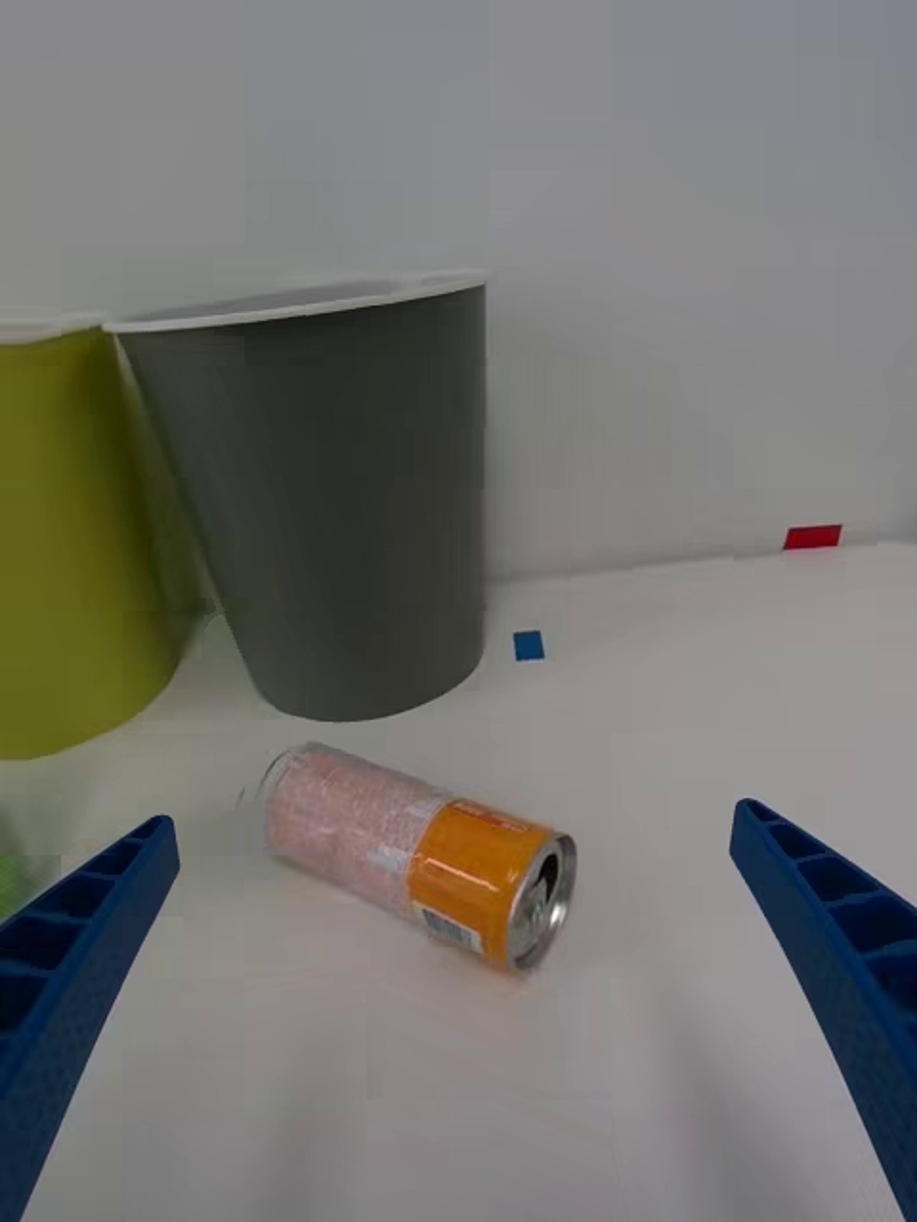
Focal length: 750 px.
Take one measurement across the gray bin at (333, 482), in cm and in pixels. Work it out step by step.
True span: about 26.6 cm
Opposite edges: (294, 293), (365, 717)
Apparent span = sqrt((365 - 294)^2 + (717 - 293)^2) = 430 px
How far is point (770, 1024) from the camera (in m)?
0.257
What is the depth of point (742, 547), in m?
0.593
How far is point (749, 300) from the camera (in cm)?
49.7
